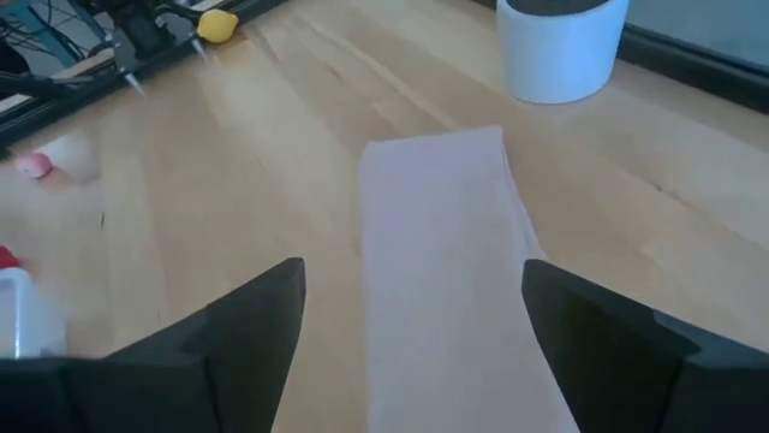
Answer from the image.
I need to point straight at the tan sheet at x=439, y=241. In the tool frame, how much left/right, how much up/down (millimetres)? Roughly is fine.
right 23 / down 52

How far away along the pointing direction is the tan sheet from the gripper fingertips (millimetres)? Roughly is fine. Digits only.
145

